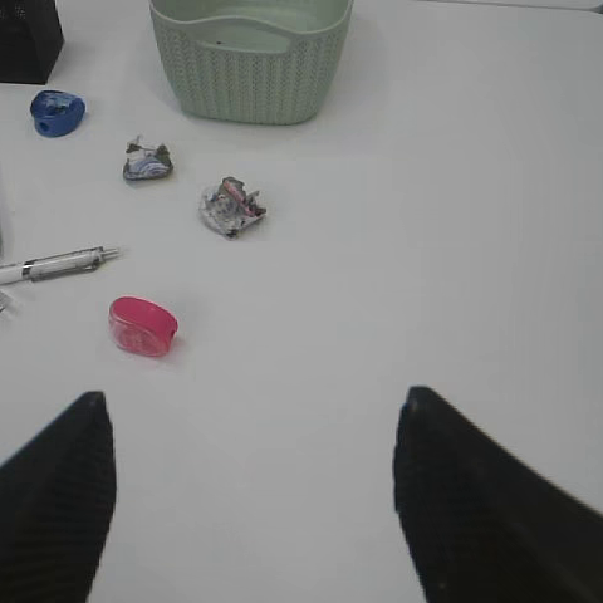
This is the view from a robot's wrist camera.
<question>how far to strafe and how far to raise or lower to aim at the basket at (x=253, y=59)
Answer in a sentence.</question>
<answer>Translate 0.8cm right and 3.0cm up.</answer>
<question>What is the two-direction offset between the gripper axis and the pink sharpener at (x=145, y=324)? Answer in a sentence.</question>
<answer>You'd move 5.8cm left and 9.8cm down.</answer>
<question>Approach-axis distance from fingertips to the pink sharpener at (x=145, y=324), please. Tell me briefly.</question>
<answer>21.4cm from the fingertips.</answer>
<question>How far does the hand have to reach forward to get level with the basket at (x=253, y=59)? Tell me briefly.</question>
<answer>Approximately 40.5cm.</answer>
